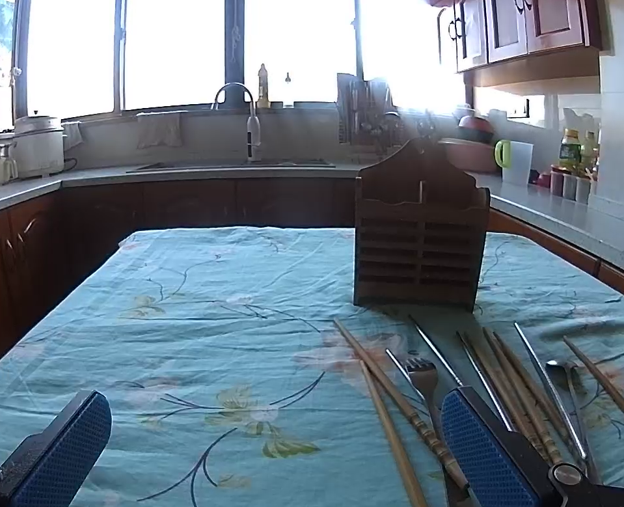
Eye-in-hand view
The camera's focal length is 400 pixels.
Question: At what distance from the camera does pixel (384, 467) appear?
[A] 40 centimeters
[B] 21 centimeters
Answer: B

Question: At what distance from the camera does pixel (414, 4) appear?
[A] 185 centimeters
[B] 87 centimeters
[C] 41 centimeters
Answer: A

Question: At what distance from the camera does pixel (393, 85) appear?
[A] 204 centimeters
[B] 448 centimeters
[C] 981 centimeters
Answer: A

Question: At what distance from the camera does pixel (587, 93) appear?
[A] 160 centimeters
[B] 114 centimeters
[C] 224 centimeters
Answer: B

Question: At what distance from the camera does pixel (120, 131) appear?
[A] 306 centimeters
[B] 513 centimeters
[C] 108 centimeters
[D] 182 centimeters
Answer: D

